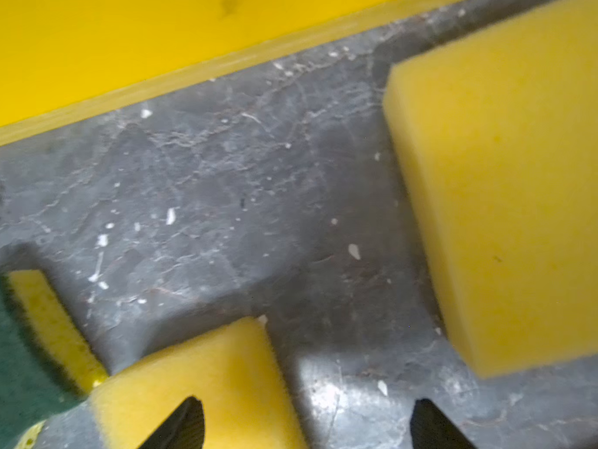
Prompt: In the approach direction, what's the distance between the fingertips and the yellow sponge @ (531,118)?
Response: That'd be 40 millimetres.

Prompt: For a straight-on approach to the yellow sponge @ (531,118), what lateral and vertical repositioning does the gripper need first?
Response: Go 71 millimetres to the right and 80 millimetres up.

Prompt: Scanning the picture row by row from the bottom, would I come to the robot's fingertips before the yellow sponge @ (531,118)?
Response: Yes.

